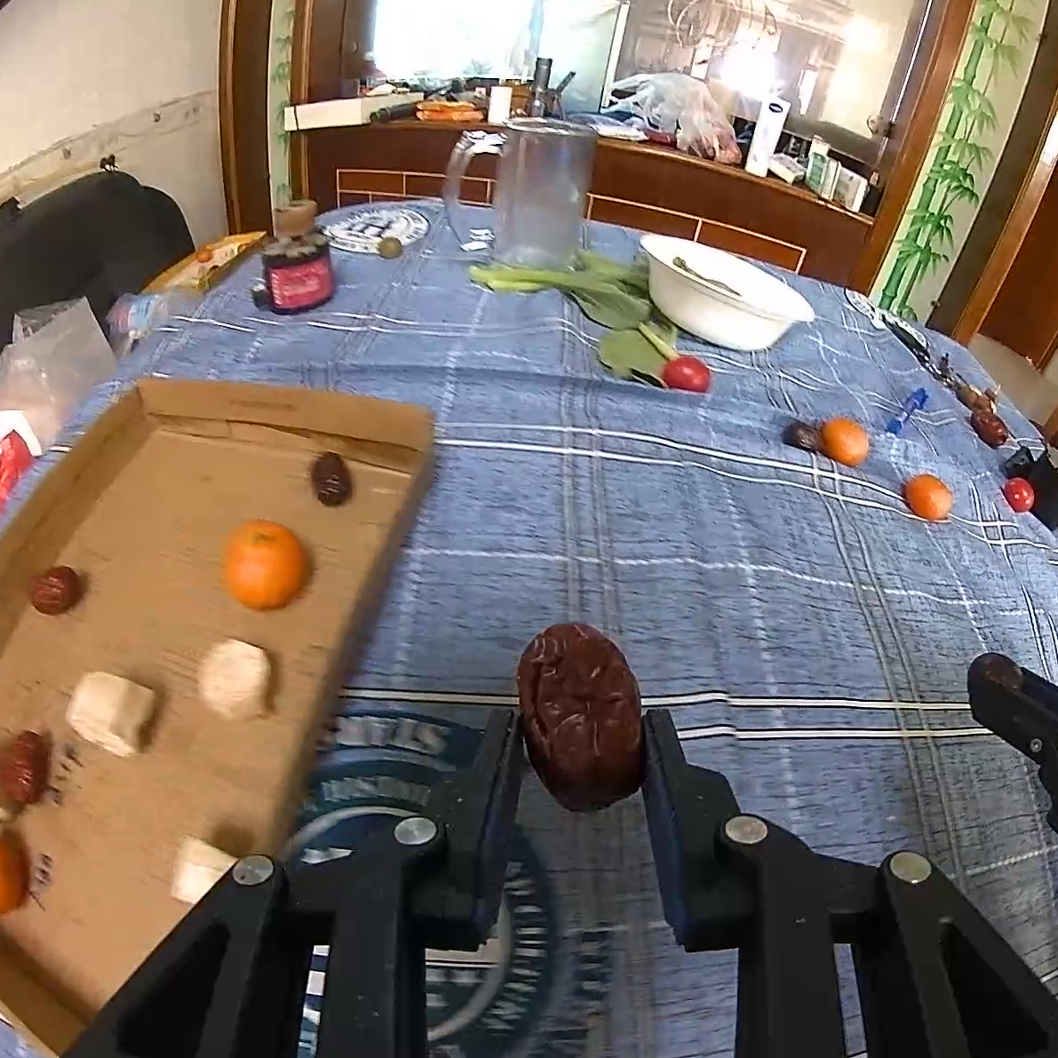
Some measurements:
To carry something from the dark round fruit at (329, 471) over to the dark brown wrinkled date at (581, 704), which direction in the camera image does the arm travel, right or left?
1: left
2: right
2: right
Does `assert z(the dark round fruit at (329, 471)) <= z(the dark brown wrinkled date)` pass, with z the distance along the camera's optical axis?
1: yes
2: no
2: no
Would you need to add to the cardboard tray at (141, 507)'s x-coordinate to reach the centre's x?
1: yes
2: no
1: yes
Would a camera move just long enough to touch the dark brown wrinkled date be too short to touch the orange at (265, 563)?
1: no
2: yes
2: yes
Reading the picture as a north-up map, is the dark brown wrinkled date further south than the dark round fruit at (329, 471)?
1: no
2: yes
2: yes
